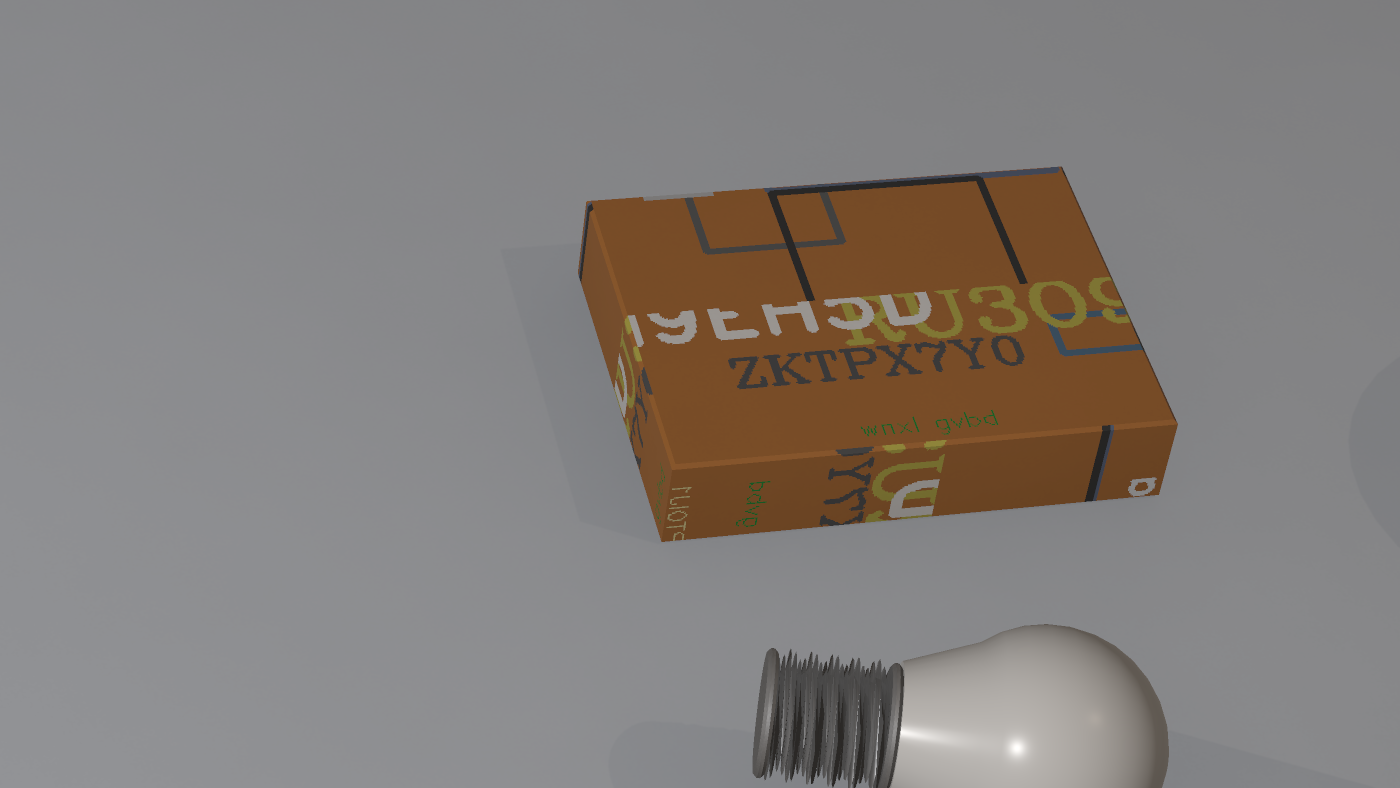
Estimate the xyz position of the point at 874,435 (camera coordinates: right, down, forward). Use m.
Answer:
(0.036, 0.009, 0.810)

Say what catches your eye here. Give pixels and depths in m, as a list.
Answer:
- box (870, 352): 0.828 m

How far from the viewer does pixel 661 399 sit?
31.90 inches

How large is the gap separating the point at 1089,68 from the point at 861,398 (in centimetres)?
16.0

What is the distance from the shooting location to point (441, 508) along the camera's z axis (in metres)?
0.813

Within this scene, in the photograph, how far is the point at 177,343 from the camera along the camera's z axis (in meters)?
0.840

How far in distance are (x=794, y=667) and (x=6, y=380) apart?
19.0 centimetres

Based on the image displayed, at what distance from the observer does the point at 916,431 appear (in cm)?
81.2

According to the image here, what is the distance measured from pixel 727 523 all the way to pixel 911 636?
0.148 feet

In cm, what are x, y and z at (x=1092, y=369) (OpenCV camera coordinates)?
(8.3, -0.5, 83.2)

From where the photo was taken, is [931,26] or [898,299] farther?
[931,26]

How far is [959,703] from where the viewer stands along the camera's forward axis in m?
0.736

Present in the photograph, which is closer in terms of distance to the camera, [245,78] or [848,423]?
[848,423]

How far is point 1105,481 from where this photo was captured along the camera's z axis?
0.831m

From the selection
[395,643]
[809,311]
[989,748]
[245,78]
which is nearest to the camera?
[989,748]

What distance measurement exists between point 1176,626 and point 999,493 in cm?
4.7

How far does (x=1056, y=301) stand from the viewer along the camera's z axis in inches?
33.31

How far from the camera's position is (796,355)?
2.705 feet
